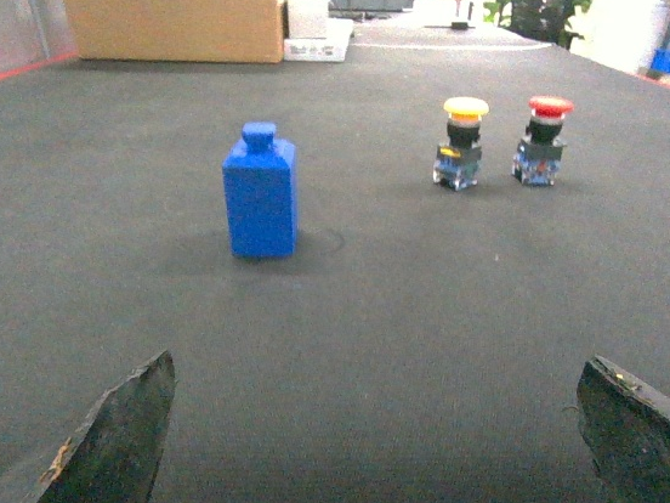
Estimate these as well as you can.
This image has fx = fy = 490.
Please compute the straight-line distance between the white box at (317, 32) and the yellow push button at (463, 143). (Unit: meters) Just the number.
0.805
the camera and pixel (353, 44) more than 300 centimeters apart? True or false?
False.
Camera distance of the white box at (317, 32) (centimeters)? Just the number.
113.7
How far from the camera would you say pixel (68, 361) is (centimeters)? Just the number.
27.1
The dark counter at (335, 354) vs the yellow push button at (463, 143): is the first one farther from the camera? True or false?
False.
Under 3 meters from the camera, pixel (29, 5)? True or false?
True.
